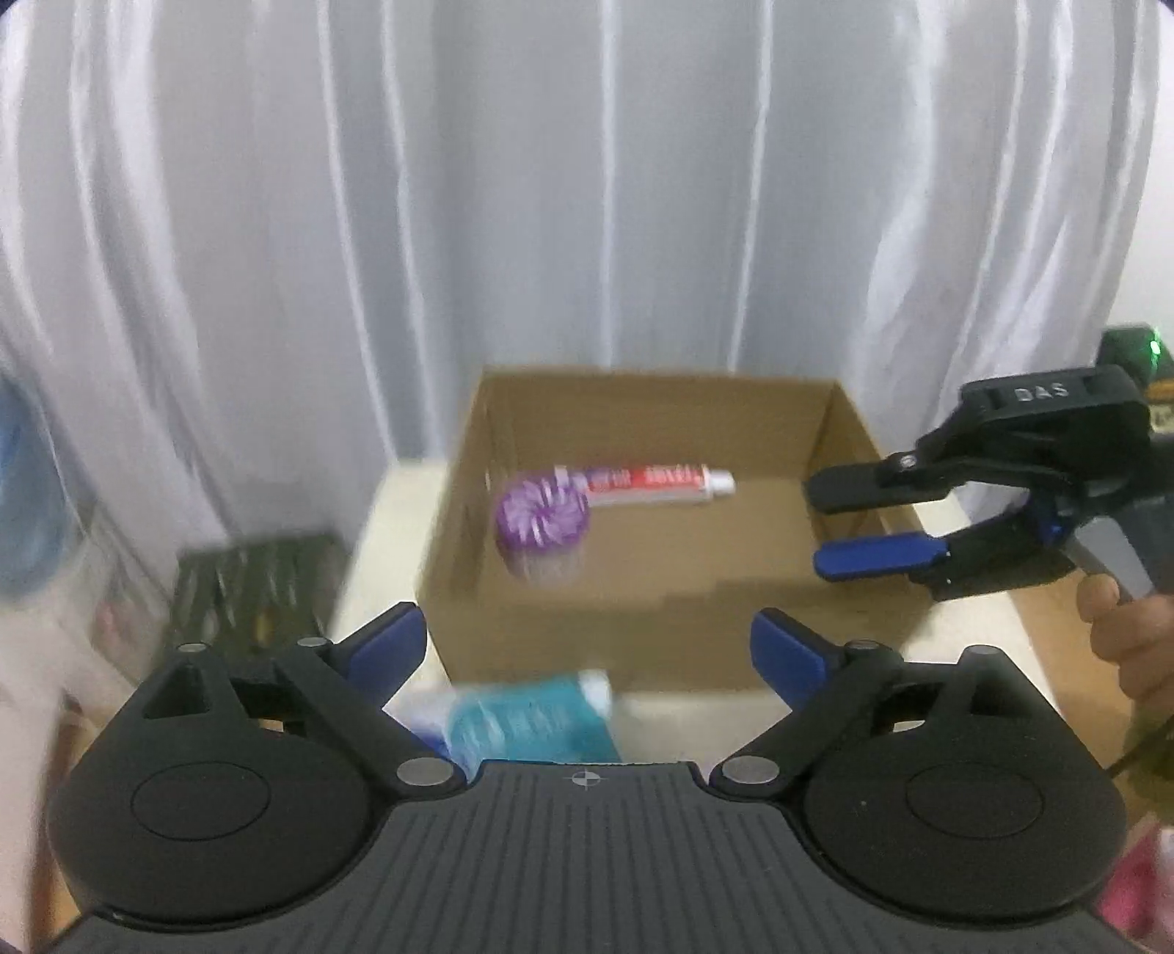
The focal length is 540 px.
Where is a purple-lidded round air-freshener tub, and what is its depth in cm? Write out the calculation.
Pixel: (540, 518)
Endpoints: (542, 475), (542, 583)
Size in the image = 583 − 475 = 108 px
True size ≈ 8.7 cm
Distance = focal length × true size ÷ size in the image = 540 × 8.7 ÷ 108 = 43.5 cm
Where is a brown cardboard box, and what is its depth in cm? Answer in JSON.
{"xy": [703, 564], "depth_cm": 42.5}
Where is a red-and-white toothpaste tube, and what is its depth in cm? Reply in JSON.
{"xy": [679, 481], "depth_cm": 47.1}
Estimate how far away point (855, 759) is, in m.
0.060
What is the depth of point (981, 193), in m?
0.402
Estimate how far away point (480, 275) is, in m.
0.521
